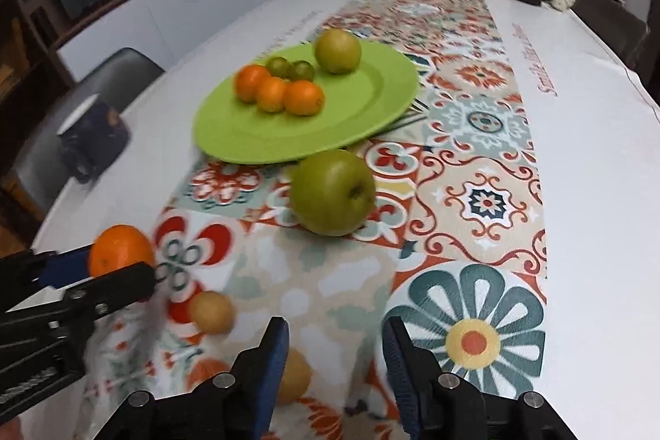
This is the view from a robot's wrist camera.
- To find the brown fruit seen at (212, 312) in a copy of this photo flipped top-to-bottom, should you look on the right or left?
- Left.
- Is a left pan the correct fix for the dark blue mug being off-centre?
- Yes.
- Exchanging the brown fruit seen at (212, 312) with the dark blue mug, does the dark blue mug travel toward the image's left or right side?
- Right.
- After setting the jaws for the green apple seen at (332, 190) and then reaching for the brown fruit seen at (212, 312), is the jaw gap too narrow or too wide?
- Too wide.
